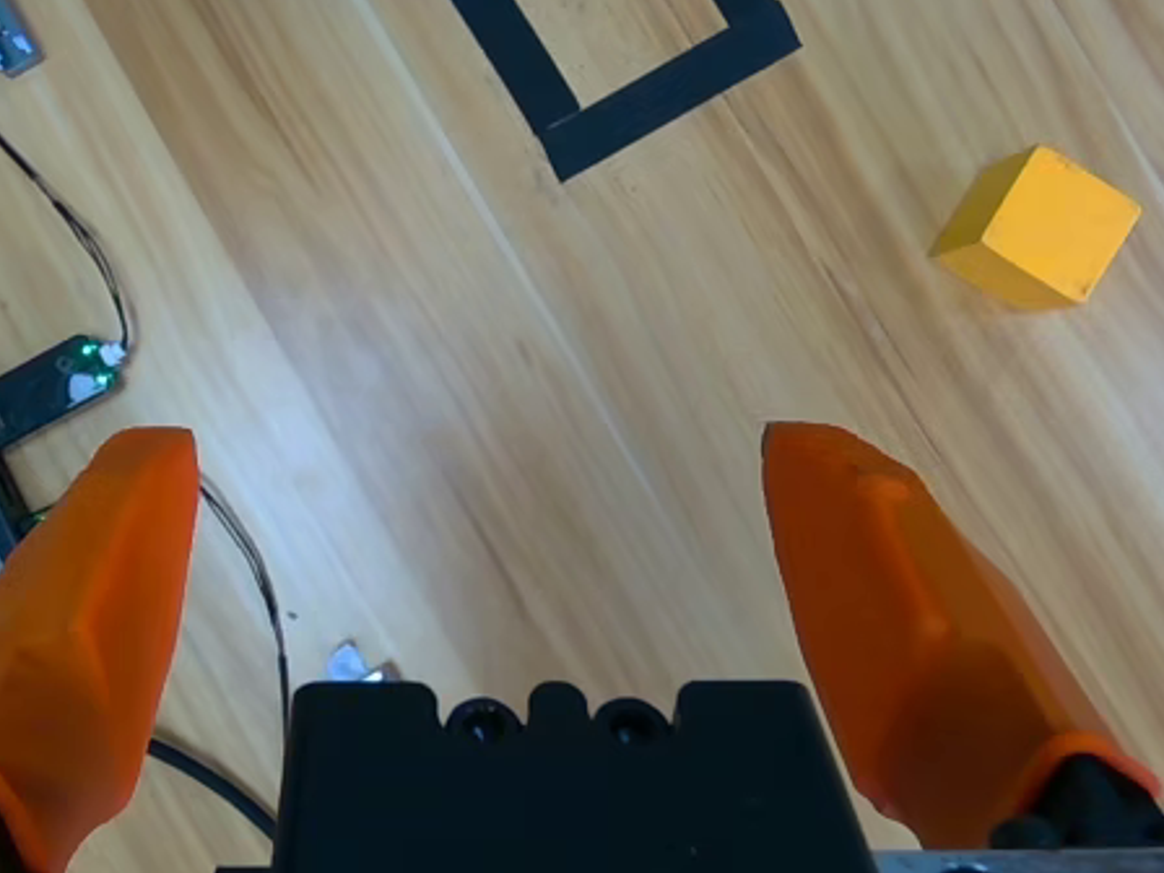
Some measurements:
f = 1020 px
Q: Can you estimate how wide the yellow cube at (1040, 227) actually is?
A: about 50 millimeters
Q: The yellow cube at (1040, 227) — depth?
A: about 330 millimeters
